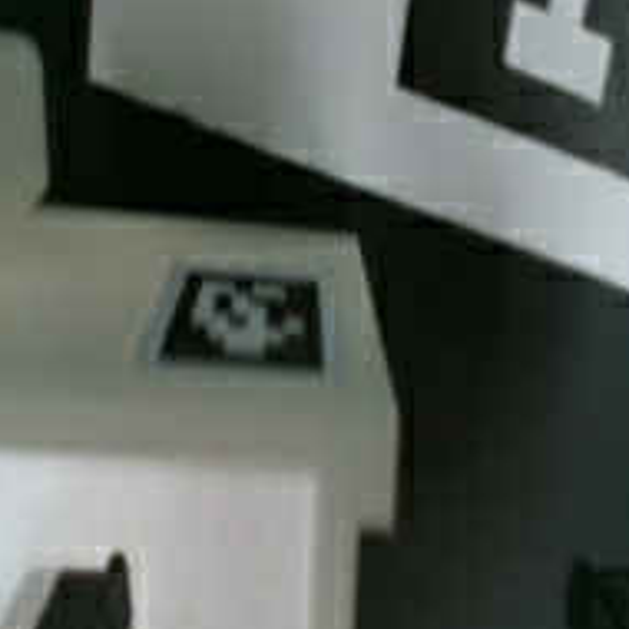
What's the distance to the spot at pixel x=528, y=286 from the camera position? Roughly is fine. The spot at pixel x=528, y=286 sits about 10cm away.
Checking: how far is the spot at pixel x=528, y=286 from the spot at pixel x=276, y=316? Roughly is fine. Roughly 5cm.
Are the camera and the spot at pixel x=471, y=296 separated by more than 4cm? Yes.
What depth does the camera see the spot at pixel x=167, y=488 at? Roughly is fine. Roughly 10cm.
